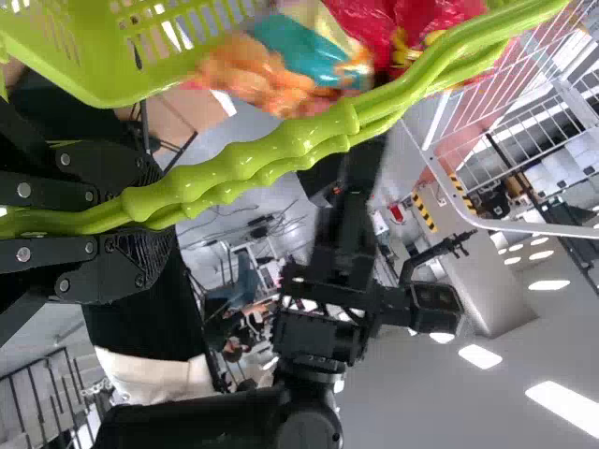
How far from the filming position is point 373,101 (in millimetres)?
131

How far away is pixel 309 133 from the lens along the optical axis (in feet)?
0.409

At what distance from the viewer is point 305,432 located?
308 millimetres

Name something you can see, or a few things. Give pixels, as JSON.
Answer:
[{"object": "green basket handles", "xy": [253, 165]}]

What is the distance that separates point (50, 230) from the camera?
0.405 feet
